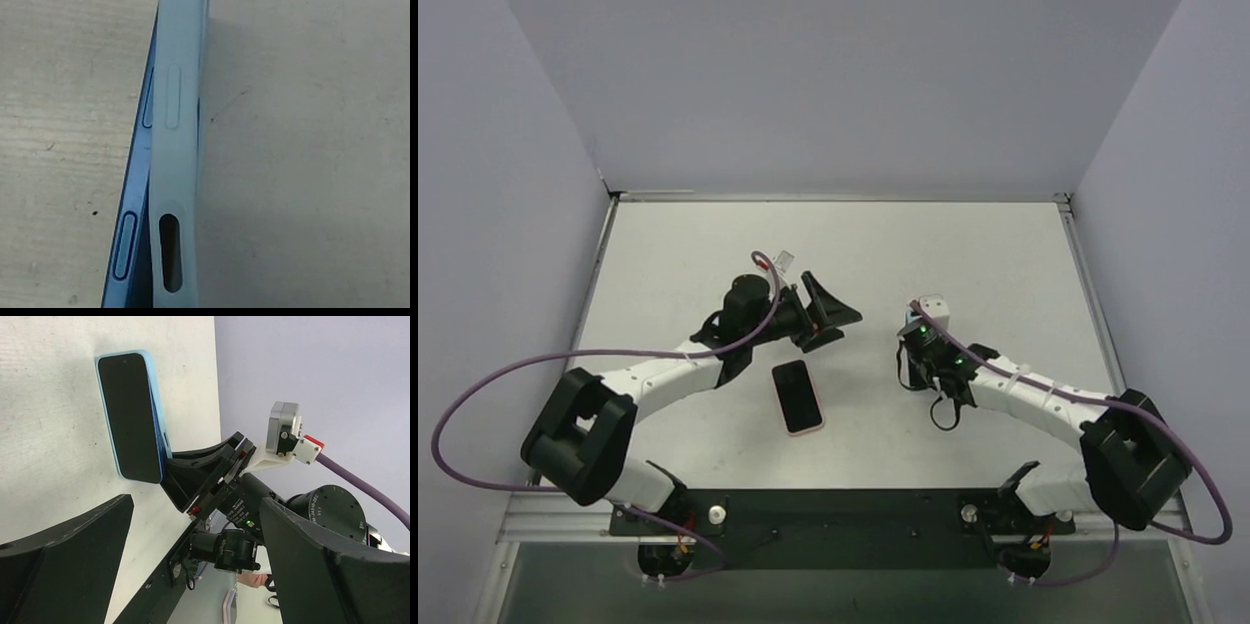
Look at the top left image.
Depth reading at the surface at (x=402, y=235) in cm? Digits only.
19.0

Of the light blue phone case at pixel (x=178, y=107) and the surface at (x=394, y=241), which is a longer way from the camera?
surface at (x=394, y=241)

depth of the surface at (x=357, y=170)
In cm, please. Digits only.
18.9

